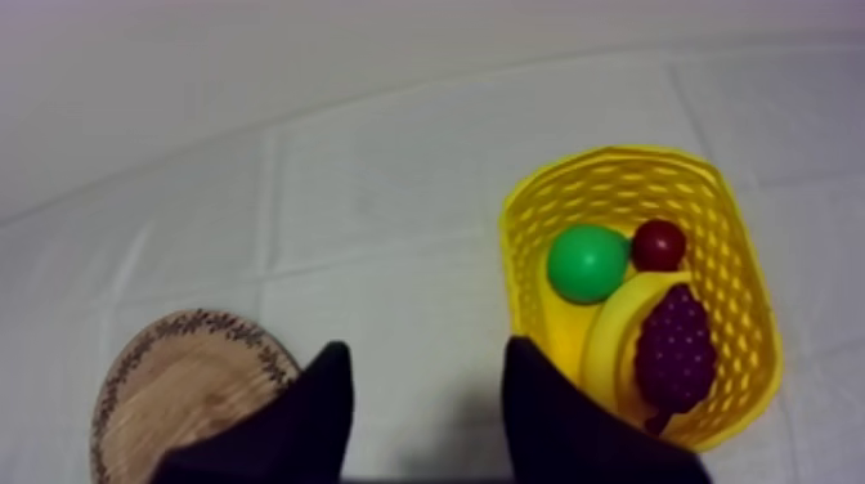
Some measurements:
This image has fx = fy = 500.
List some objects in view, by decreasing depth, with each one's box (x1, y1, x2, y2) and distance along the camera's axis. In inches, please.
1. round wooden plate: [90, 309, 299, 484], 17.7 in
2. yellow plastic basket: [501, 145, 783, 452], 15.2 in
3. red ball: [632, 219, 686, 272], 14.8 in
4. green ball: [547, 224, 629, 304], 14.5 in
5. yellow banana: [581, 272, 690, 414], 14.3 in
6. purple grape bunch: [635, 283, 717, 435], 12.9 in

